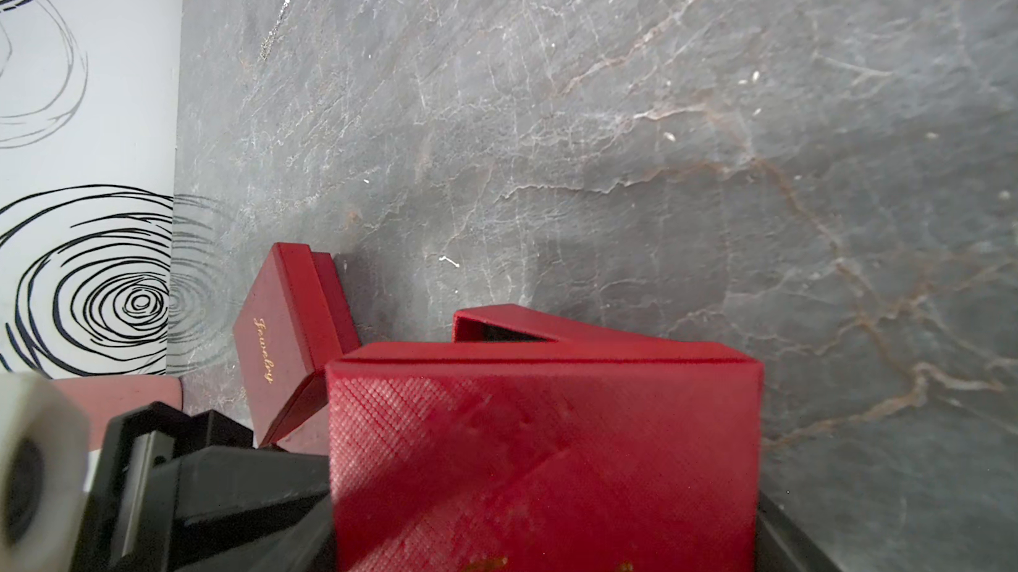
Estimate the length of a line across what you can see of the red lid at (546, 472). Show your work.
Physical span ~ 8.0 cm
Edge pixels: (330, 472), (758, 472)
Span in pixels = 758 - 330 = 428 px
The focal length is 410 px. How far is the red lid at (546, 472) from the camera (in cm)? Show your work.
Distance from the camera = focal length * physical span / span in pixels = 410 * 8.0 / 428 = 7.7 cm
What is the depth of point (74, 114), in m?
0.530
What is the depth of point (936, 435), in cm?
9.5
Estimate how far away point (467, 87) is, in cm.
19.7
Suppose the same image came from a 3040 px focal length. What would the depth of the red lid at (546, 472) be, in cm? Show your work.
Distance from the camera = focal length * physical span / span in pixels = 3040 * 8.0 / 428 = 56.8 cm
